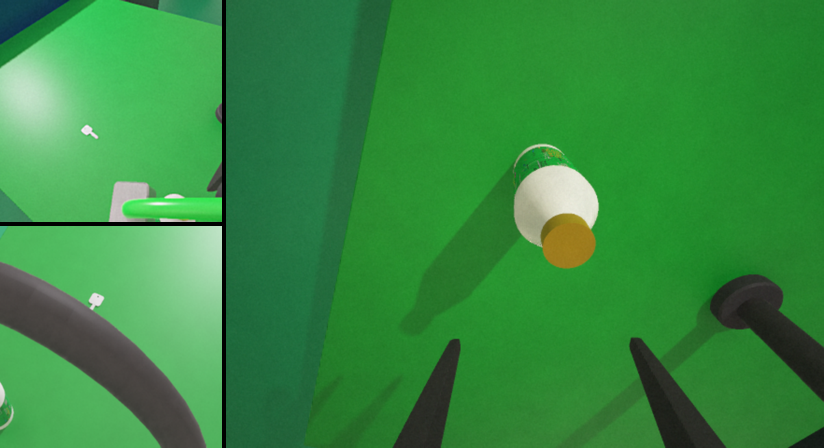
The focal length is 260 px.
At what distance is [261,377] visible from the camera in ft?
4.296

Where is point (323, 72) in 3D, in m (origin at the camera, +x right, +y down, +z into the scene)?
(-0.579, -0.436, 0.739)

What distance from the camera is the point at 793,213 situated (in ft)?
1.056

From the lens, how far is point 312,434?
1.622 ft

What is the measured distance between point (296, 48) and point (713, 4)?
0.980 metres

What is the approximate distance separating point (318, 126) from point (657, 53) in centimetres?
96.4

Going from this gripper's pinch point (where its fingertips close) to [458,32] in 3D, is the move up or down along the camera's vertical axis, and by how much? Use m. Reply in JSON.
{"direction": "up", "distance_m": 0.221}

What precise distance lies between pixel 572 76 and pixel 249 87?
1016mm

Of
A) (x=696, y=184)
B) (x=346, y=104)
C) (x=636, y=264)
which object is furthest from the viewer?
(x=346, y=104)

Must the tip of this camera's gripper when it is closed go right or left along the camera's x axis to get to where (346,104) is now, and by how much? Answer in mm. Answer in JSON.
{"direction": "left", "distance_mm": 548}

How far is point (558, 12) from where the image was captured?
222mm

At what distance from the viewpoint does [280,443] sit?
1589 millimetres

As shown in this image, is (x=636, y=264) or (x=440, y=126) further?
(x=636, y=264)

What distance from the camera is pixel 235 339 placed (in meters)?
1.187

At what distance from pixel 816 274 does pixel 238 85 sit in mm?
1387

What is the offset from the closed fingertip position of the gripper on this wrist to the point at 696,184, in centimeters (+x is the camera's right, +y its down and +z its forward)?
(19.0, -10.0, 18.2)

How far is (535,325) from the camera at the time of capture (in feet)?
1.277

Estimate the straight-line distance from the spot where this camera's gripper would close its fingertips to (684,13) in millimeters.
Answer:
294

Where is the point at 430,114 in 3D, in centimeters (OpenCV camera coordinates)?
(-9.3, -10.8, 25.3)

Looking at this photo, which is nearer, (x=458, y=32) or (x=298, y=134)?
(x=458, y=32)

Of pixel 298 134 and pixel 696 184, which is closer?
pixel 696 184

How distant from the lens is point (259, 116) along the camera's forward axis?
78.2 cm

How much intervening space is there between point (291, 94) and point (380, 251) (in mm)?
794

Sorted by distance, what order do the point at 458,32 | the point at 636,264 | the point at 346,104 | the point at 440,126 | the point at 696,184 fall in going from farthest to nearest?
the point at 346,104 > the point at 636,264 > the point at 696,184 > the point at 440,126 > the point at 458,32

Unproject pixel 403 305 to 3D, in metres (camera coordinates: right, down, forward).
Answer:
(-0.171, 0.115, 0.361)

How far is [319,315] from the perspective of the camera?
1.145m

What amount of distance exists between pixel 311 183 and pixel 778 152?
1176 mm
